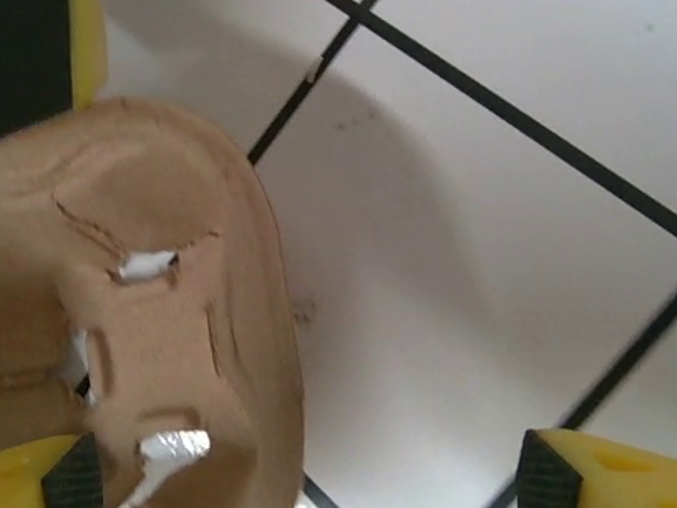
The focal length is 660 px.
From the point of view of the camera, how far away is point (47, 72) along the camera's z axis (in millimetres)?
122

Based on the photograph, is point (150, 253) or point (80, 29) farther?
point (150, 253)

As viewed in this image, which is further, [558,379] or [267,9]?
[267,9]

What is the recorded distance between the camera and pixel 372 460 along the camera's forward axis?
0.16 metres

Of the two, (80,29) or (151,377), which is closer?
(80,29)

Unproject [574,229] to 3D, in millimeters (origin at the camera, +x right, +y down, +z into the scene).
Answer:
(52, -5, 148)

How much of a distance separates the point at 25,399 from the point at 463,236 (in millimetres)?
123

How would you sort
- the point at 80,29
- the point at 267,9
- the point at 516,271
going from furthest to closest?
the point at 267,9
the point at 516,271
the point at 80,29

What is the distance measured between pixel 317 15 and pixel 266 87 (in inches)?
0.91

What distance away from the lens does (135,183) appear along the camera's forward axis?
14.8 centimetres

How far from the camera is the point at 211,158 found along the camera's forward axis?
0.448 feet

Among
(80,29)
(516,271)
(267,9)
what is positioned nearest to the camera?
(80,29)

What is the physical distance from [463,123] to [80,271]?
0.11 meters

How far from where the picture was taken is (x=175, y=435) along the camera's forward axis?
17.4 cm

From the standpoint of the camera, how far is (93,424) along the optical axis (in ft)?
0.59

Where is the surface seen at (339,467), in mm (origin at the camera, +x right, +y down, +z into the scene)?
(0, 51, 161)

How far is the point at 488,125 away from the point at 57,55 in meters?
0.10

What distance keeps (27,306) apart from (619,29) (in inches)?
6.40

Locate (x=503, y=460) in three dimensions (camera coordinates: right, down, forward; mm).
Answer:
(36, 46, 150)

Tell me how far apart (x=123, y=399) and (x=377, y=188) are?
0.298 ft

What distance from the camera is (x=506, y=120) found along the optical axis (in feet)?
0.51

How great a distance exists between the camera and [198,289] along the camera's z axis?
0.17 m

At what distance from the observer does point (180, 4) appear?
18.4 centimetres
